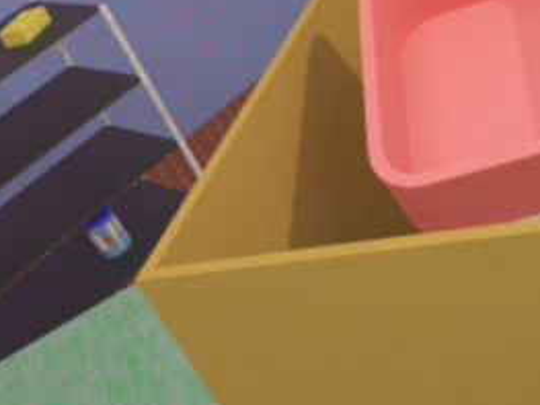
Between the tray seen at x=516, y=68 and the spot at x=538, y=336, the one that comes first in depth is the spot at x=538, y=336.
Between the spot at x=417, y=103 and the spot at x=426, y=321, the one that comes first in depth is the spot at x=426, y=321.
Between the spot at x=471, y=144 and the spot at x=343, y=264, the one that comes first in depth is the spot at x=343, y=264.
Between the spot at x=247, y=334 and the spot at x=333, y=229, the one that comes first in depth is the spot at x=247, y=334.
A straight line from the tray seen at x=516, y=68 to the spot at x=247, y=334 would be 201 mm long.
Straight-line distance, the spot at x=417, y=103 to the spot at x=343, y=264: 179 mm.
